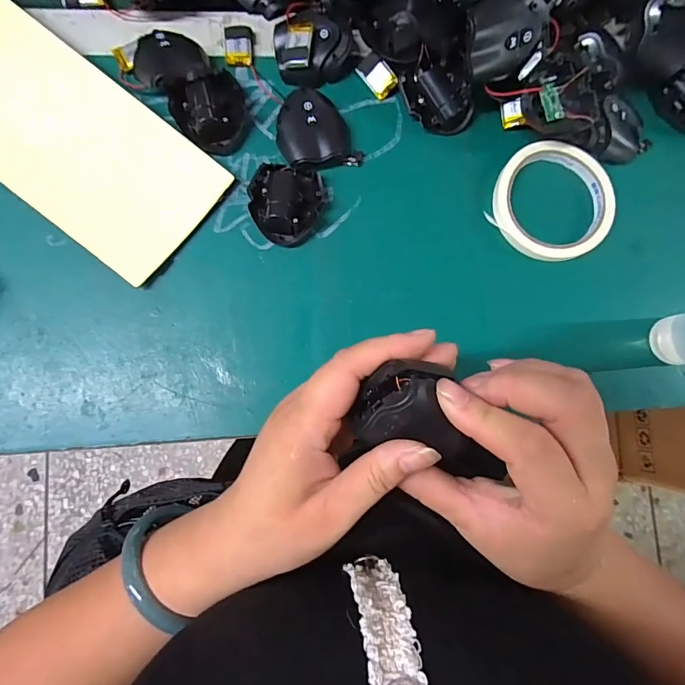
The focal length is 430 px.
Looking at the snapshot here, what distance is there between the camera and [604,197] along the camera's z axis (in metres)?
0.34

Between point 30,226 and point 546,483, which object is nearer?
point 546,483

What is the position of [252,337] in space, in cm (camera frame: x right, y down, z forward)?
(-6.7, -0.4, 31.6)

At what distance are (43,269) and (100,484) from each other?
33.39 inches

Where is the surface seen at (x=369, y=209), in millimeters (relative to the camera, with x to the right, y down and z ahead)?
(22, -105, 336)

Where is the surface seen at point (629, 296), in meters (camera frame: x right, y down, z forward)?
(0.231, -0.037, 0.343)

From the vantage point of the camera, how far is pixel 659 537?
1.06 m

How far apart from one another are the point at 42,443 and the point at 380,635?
10.37 inches

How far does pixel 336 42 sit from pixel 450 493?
325 millimetres

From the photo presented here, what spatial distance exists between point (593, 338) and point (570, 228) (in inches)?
3.58

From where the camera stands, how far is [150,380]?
1.015 ft

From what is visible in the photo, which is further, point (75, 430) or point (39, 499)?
point (39, 499)

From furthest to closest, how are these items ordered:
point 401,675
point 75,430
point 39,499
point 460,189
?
1. point 39,499
2. point 460,189
3. point 75,430
4. point 401,675

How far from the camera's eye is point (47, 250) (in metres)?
0.31

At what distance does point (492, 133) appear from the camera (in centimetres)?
34.7

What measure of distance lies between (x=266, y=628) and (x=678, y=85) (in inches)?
18.89

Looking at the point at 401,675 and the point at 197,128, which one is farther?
the point at 197,128

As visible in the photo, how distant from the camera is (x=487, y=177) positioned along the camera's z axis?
344mm

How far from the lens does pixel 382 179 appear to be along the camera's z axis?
33.9 centimetres

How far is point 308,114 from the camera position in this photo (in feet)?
1.04

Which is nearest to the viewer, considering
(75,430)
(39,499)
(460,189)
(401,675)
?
(401,675)

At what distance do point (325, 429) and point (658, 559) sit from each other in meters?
1.28

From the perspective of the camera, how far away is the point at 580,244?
0.34m
